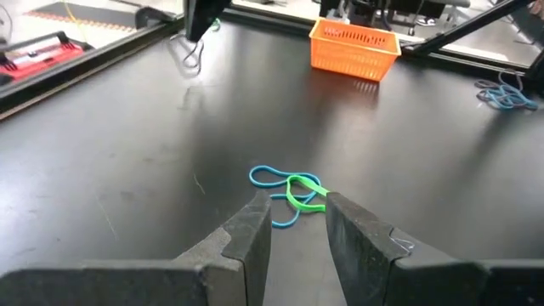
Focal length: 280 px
The camera is separated from the spot at pixel 262,274 by 8.1cm.
From where the picture was taken, the spot at pixel 162,87 is about 39.9cm away.
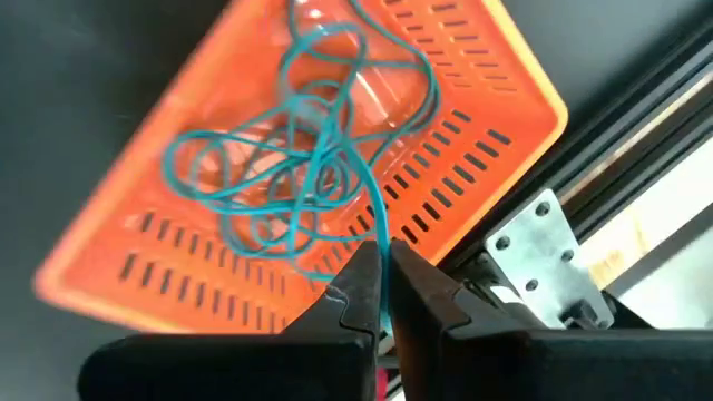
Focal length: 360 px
The camera is separated from the orange basket at 334,167 by 17.5cm.
From where the picture was taken, the spot at pixel 462,301 is about 6.8cm away.
